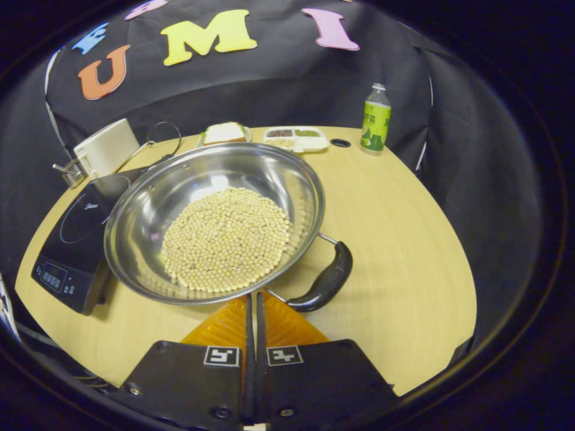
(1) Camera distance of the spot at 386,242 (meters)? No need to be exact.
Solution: About 0.24 m
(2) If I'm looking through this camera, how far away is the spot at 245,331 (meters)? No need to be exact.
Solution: About 0.09 m
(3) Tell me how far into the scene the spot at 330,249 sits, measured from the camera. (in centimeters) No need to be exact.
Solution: About 24 cm
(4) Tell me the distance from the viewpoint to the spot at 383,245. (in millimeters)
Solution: About 240 mm
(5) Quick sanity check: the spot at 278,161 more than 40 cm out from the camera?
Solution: No
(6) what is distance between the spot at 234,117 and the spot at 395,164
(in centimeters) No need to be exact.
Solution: About 59 cm
